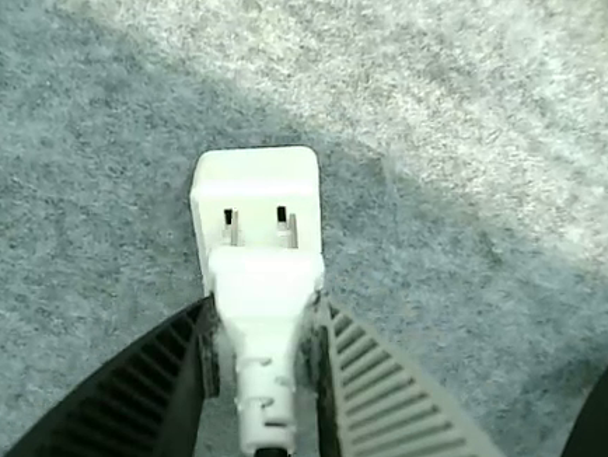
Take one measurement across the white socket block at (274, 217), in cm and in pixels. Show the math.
Actual span ≈ 2.8 cm
Edges: (194, 223), (319, 214)
Span in the image = sqrt((319 - 194)^2 + (223 - 214)^2) = 125 px
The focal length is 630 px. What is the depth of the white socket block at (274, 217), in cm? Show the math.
Distance from the camera = focal length * actual span / span in the image = 630 * 2.8 / 125 = 14.1 cm
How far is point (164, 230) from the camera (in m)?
0.170
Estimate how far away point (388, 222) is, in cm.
16.3
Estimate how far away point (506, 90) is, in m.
0.146
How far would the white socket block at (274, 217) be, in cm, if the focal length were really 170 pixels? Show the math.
Distance from the camera = focal length * actual span / span in the image = 170 * 2.8 / 125 = 3.8 cm
